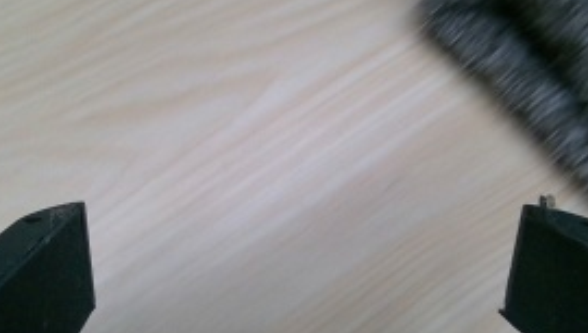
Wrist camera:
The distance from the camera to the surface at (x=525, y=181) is 0.152 m.
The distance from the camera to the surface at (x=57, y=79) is 0.169 m.
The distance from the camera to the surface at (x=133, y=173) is 0.149 m.
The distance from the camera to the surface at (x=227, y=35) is 0.184 m.
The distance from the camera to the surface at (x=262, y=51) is 0.180 m.
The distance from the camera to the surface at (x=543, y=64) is 0.169 m.
